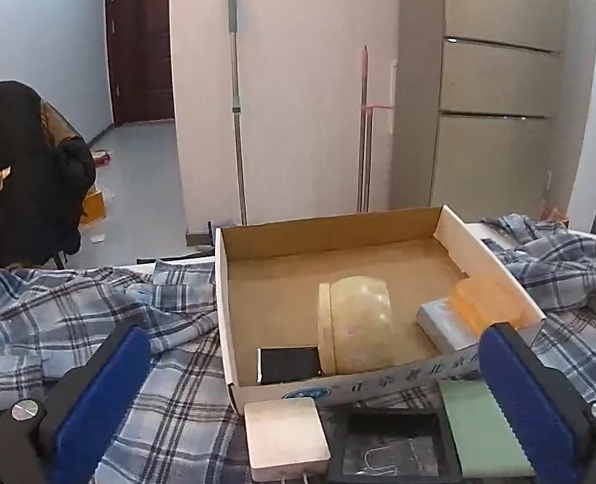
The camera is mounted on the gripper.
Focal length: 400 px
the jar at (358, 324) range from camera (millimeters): 238
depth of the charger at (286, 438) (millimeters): 213
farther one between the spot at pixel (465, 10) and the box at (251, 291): spot at pixel (465, 10)
